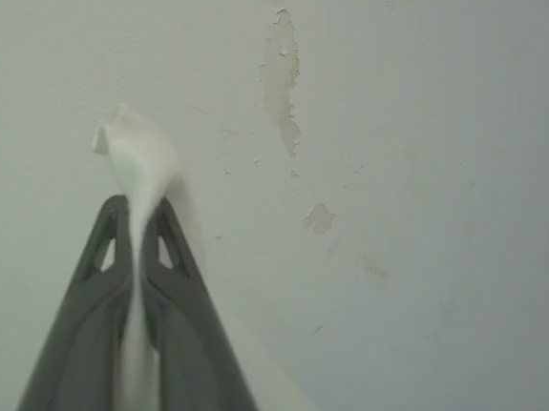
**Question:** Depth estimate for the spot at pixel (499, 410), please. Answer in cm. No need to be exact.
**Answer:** 32 centimeters

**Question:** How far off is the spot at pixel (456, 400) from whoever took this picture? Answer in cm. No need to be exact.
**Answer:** 32 centimeters

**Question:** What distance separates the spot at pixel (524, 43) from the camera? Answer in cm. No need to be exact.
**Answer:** 33 centimeters

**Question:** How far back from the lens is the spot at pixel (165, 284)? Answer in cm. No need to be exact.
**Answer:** 8 centimeters

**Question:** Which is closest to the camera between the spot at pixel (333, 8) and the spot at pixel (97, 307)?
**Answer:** the spot at pixel (97, 307)

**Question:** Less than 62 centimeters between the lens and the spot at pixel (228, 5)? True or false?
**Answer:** true

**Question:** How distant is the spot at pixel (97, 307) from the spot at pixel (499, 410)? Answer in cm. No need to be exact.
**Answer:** 31 centimeters

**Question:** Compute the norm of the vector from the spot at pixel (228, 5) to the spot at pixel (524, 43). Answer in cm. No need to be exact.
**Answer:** 19 centimeters

